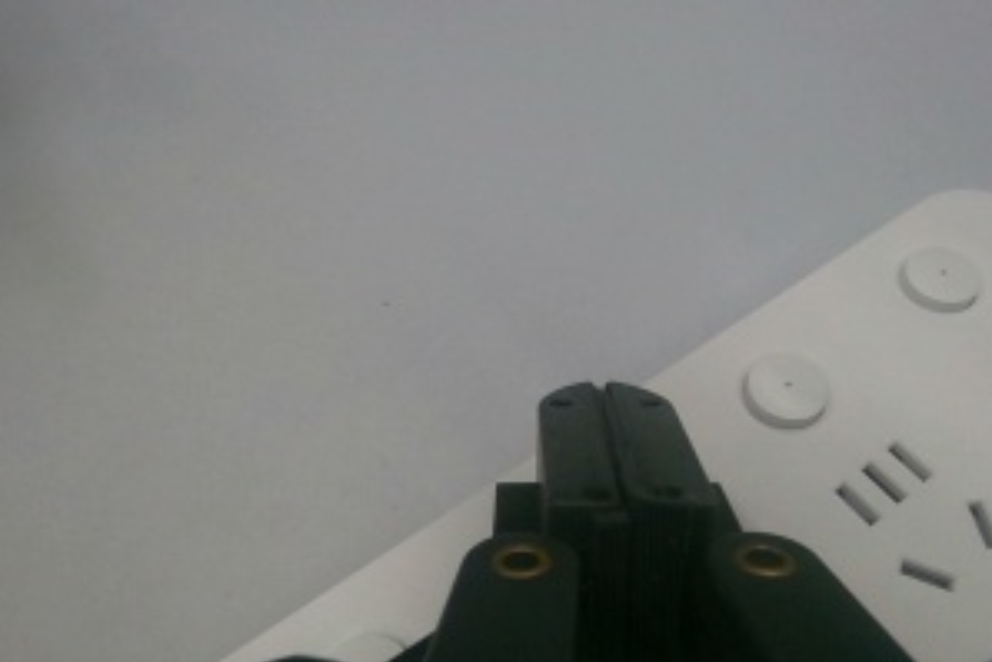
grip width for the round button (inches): 0.6
